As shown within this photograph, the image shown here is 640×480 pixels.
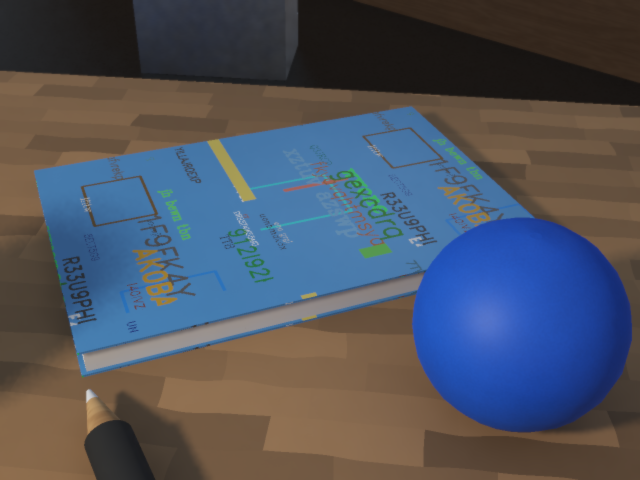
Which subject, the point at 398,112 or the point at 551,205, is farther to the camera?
the point at 398,112

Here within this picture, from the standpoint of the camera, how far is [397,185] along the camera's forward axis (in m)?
0.40

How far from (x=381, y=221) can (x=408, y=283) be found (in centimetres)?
3.9

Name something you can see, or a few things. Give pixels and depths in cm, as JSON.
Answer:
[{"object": "ball", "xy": [522, 324], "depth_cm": 24.7}]

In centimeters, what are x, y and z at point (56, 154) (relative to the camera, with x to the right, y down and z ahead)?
(-14.1, -4.6, 44.7)

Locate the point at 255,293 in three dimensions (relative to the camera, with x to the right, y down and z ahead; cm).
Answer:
(-2.6, 2.1, 33.2)

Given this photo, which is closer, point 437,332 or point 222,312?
point 437,332

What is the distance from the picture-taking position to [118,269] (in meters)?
0.34

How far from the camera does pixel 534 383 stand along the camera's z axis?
250 millimetres

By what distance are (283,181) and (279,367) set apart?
0.12m

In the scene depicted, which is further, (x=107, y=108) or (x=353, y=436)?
(x=107, y=108)

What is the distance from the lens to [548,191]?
422 mm

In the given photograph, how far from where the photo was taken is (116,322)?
0.32m

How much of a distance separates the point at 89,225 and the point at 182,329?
8.5 centimetres

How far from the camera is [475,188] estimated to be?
0.40 m

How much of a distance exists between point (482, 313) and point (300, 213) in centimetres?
14.4

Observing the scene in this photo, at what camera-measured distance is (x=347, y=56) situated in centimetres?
294.1

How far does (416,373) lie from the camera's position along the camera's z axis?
0.31 m
